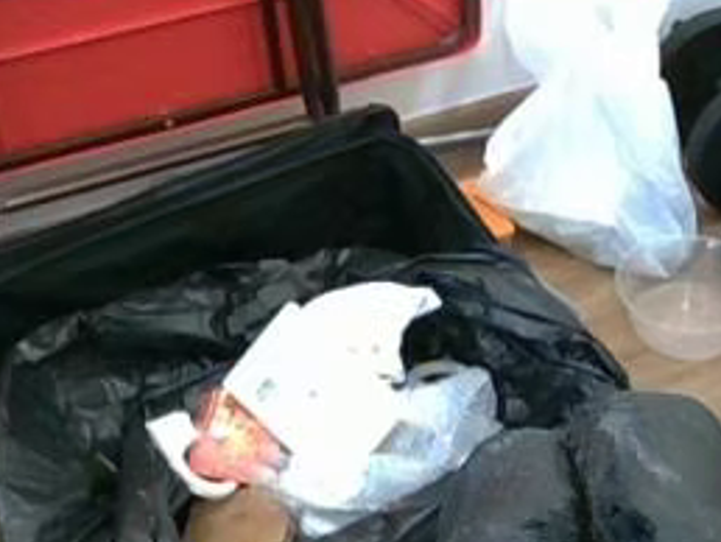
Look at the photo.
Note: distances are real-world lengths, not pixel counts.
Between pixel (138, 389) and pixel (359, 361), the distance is 21.1 centimetres.
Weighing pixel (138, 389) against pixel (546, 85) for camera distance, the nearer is pixel (138, 389).
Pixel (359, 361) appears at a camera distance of 100.7 centimetres.
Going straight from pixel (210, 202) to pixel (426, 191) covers 20.5 centimetres.
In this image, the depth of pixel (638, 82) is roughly 132.0 centimetres.
